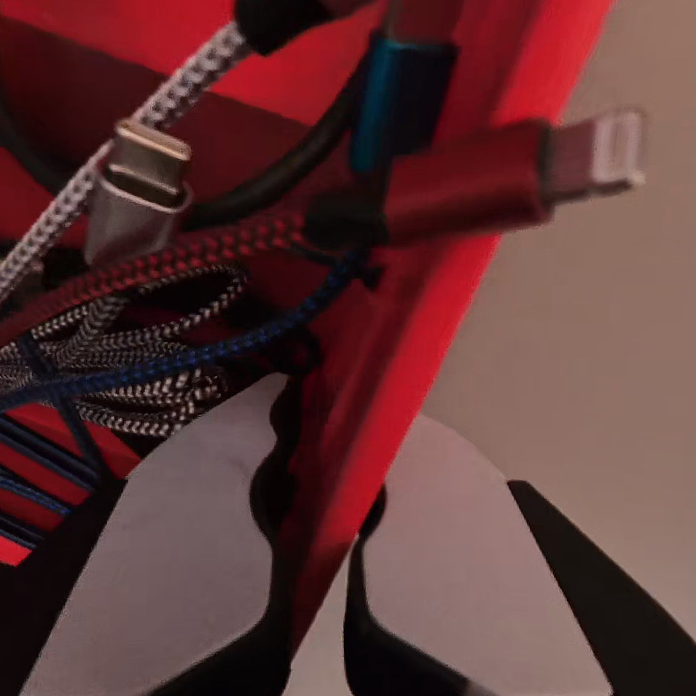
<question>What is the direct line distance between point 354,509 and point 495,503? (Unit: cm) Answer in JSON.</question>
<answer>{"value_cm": 2.2}</answer>
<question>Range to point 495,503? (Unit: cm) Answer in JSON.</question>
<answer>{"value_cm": 9.0}</answer>
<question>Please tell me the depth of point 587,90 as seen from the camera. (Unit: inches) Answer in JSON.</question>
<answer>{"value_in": 5.7}</answer>
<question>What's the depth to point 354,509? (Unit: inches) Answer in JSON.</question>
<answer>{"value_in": 3.4}</answer>
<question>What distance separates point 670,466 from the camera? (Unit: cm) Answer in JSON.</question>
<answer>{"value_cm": 18.6}</answer>
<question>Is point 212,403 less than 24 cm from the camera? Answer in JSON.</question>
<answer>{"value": true}</answer>
